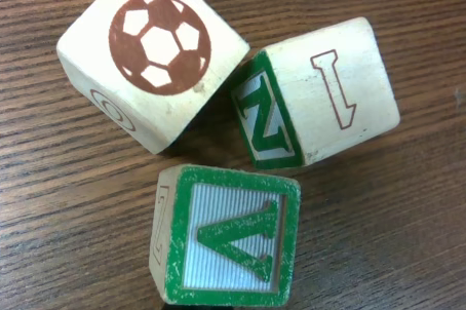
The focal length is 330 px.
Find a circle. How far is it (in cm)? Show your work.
Position in the image: (160, 44)
Endpoints: (110, 47), (210, 47)
Span in pixels = 210 - 110 = 100 px
Physical span ≈ 2.1 cm
Depth = focal length × physical span / span in pixels = 330 × 2.1 / 100 = 6.9 cm
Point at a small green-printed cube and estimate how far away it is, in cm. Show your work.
Position in the image: (226, 210)
Endpoints: (217, 305), (230, 171)
Span in pixels = √((230 - 217)² + (305 - 171)²) = 135 px
Physical span ≈ 3.0 cm
Depth = focal length × physical span / span in pixels = 330 × 3.0 / 135 = 7.3 cm
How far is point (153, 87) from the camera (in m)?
0.07
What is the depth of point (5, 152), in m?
0.09
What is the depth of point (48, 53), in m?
0.09
